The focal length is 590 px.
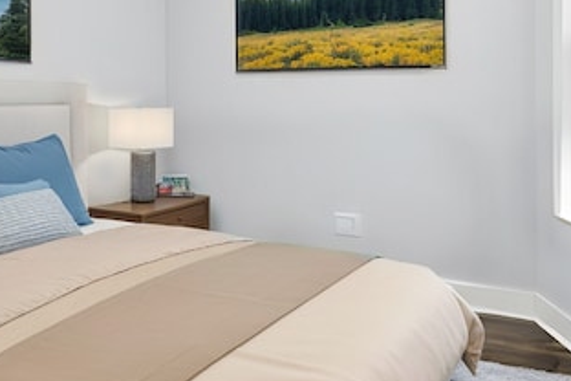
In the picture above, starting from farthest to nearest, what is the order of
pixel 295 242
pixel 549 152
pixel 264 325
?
pixel 295 242, pixel 549 152, pixel 264 325

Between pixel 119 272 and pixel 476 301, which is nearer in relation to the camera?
pixel 119 272

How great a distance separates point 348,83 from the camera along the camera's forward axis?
11.6 feet

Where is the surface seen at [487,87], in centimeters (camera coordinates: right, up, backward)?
(111, 56, -308)

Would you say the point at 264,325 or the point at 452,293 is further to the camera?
the point at 452,293

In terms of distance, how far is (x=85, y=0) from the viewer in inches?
142

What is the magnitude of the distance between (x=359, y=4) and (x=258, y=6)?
0.72 meters

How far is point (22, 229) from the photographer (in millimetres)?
2562

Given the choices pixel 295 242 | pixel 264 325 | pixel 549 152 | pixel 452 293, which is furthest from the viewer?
pixel 295 242

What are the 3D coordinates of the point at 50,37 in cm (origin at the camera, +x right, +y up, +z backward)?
(-128, 86, -345)

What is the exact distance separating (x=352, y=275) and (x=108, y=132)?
2191 mm

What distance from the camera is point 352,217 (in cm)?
363

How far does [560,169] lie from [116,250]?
2003 mm

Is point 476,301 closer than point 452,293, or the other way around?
point 452,293

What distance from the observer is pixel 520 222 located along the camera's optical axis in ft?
10.2

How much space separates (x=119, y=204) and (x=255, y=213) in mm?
815

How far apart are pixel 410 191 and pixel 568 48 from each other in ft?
4.02

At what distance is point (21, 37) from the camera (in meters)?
3.28

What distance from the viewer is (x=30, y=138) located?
3.31 metres

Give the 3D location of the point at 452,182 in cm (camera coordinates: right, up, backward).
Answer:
(95, 4, -328)

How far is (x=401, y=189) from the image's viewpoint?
11.3 ft

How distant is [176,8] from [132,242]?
213 cm

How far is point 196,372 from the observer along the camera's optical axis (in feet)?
4.87
